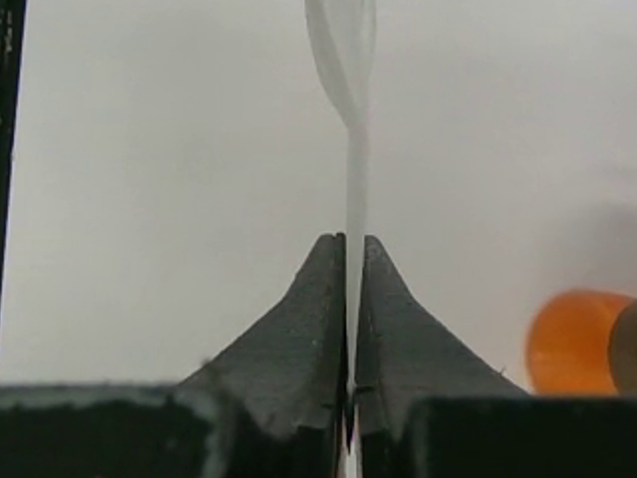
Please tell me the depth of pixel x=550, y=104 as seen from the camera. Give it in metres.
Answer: 0.539 metres, roughly.
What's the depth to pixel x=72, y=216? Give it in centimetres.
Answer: Depth: 43.4 centimetres.
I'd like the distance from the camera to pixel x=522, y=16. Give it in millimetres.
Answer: The camera is 543 millimetres from pixel x=522, y=16.
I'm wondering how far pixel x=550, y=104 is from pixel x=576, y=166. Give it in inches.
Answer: Looks like 1.9 inches.
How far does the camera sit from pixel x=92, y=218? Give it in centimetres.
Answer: It's roughly 43.7 centimetres from the lens.
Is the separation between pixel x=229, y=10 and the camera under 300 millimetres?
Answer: No.
